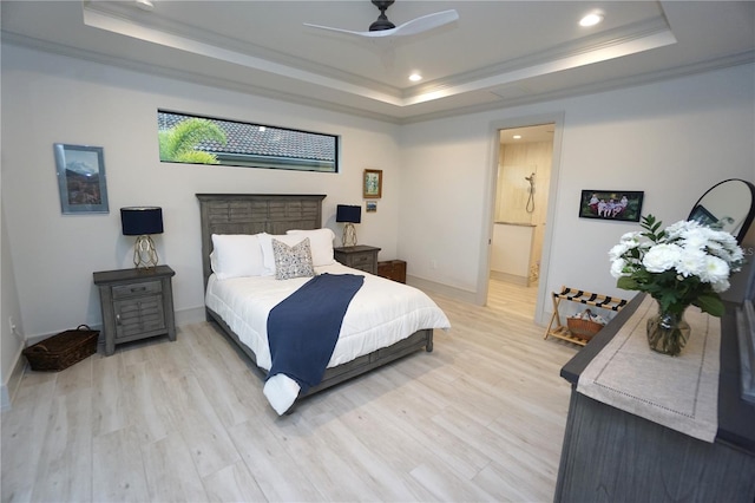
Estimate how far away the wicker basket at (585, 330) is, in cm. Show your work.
Opposite edges: (566, 318), (602, 327)
Physical size ≈ 37.2 cm
Size in the image = sqrt((602 - 566)^2 + (327 - 318)^2) = 37 px
Focal length ≈ 340 px
Depth = focal length * physical size / size in the image = 340 * 37.2 / 37 = 341.8 cm
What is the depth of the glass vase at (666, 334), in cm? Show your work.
Opposite edges: (659, 306), (659, 353)
Physical size ≈ 19.3 cm
Size in the image = 353 - 306 = 47 px
Depth = focal length * physical size / size in the image = 340 * 19.3 / 47 = 139.6 cm
